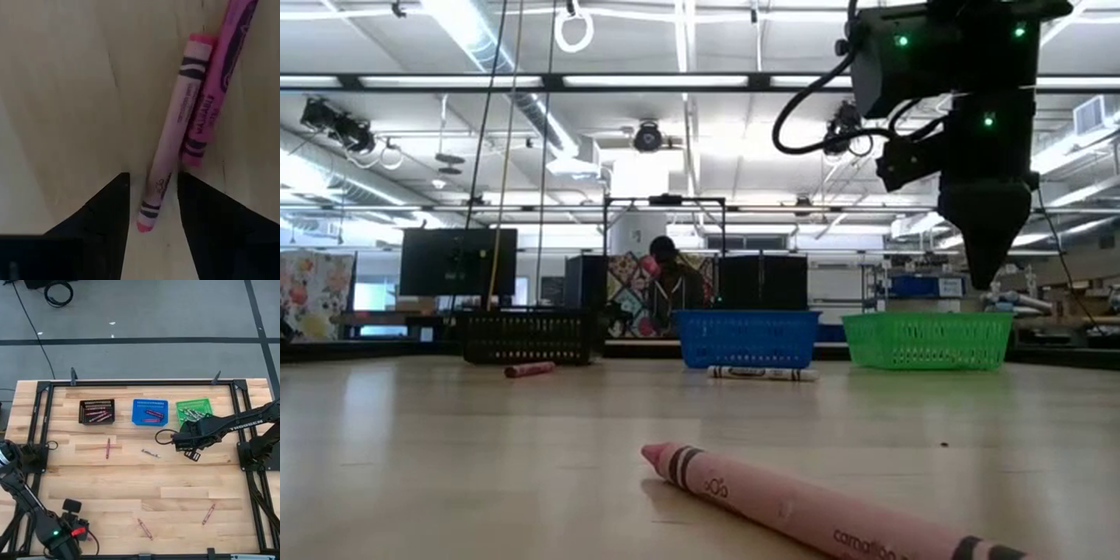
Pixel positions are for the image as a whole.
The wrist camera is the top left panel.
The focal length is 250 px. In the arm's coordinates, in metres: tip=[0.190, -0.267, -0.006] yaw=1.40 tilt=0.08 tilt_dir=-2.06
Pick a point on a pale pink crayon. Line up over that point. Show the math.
Pale pink crayon: pixel (171, 140)
Going straight down, the gripper lands at: (159, 185)
Offset right in the picture ≈ 0.004 m
Offset up in the picture ≈ 0.021 m
Picture right, in the arm's axes = (cos(yaw), sin(yaw)) = (cos(1.40), sin(1.40)) = (0.170, 0.985)
Picture up, in the arm's axes = (-sin(yaw), cos(yaw)) = (-0.985, 0.170)
Move = offset right × picture right + offset up × picture up = 0.004 × (0.170, 0.985) + 0.021 × (-0.985, 0.170) = (-0.020, 0.008) m
New position = tip + move = (0.190, -0.267) + (-0.020, 0.008) = (0.170, -0.259) m
Length of the move = √((-0.020)² + 0.008²) = 0.022 m
Already lined up (within 0.02 m)? 0.022 ≥ 0.02, so no
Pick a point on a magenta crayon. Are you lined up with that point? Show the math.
Magenta crayon: pixel (217, 85)
Going straight down, the gripper lands at: (159, 185)
Offset right in the picture ≈ 0.020 m
Offset up in the picture ≈ 0.043 m
Picture right, in the arm's axes = (cos(yaw), sin(yaw)) = (cos(1.40), sin(1.40)) = (0.170, 0.985)
Picture up, in the arm's axes = (-sin(yaw), cos(yaw)) = (-0.985, 0.170)
Move = offset right × picture right + offset up × picture up = 0.020 × (0.170, 0.985) + 0.043 × (-0.985, 0.170) = (-0.039, 0.027) m
New position = tip + move = (0.190, -0.267) + (-0.039, 0.027) = (0.151, -0.240) m
Length of the move = √((-0.039)² + 0.027²) = 0.047 m
Lined up (within 0.02 m)? 0.047 ≥ 0.02, so no
